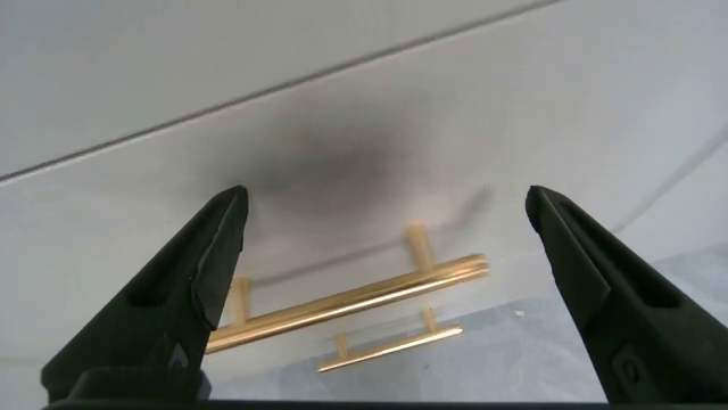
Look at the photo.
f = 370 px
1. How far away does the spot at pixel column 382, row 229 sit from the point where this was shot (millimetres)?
235
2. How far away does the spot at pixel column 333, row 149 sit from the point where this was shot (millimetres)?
165
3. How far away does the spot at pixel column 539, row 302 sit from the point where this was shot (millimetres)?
619
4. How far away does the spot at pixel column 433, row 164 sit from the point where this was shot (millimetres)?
191
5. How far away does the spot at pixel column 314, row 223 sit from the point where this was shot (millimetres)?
210
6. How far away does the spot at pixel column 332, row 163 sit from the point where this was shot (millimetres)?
173
